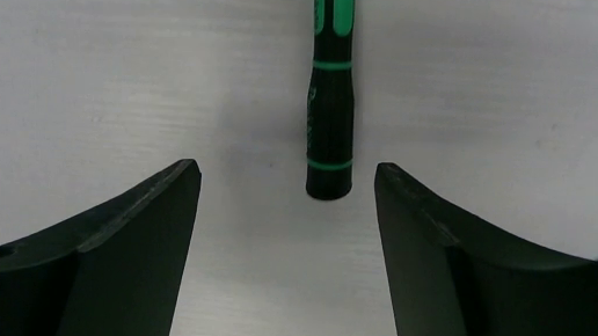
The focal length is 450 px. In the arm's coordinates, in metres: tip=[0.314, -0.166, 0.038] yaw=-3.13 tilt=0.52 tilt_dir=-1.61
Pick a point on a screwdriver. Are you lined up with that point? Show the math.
Screwdriver: pixel (332, 82)
Where the gripper would land: (286, 145)
Offset right in the picture ≈ 0.015 m
Offset up in the picture ≈ 0.028 m
Picture right, in the arm's axes = (cos(yaw), sin(yaw)) = (cos(-3.13), sin(-3.13)) = (-1.000, -0.012)
Picture up, in the arm's axes = (-sin(yaw), cos(yaw)) = (0.012, -1.000)
Move = offset right × picture right + offset up × picture up = 0.015 × (-1.000, -0.012) + 0.028 × (0.012, -1.000) = (-0.015, -0.028) m
Goal = tip + move = (0.314, -0.166) + (-0.015, -0.028) = (0.299, -0.194) m
Distance to move = √((-0.015)² + (-0.028)²) = 0.032 m
Lined up (within 0.02 m)? 0.032 ≥ 0.02, so no
